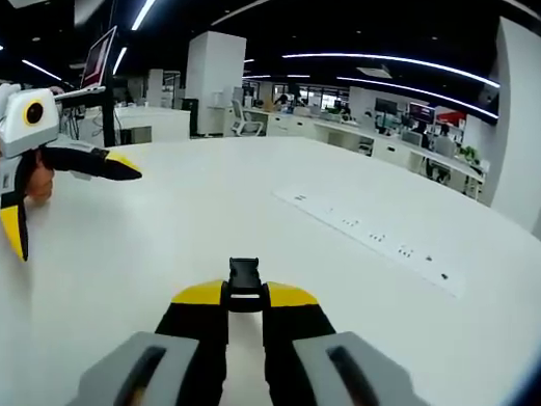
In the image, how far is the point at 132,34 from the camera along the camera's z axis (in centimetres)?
314.6

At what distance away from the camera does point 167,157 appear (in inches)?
17.25

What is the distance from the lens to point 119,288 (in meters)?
0.13

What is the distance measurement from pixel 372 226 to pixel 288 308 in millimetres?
225

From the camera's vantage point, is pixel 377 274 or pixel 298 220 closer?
pixel 377 274

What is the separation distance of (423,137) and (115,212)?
4282 millimetres

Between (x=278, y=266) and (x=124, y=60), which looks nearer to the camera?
(x=278, y=266)

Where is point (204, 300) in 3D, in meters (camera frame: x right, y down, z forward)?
(-0.027, 0.043, 0.085)

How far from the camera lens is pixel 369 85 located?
4.52 metres

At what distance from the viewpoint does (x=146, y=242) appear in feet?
0.60

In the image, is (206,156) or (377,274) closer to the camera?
(377,274)

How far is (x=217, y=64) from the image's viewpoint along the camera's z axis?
157.19 inches

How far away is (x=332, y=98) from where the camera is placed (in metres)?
4.83

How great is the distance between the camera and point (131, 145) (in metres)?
0.51

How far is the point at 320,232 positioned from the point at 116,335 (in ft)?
0.72

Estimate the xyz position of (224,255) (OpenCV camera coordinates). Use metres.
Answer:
(-0.040, 0.048, 0.188)

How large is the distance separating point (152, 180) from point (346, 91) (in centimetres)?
552.9
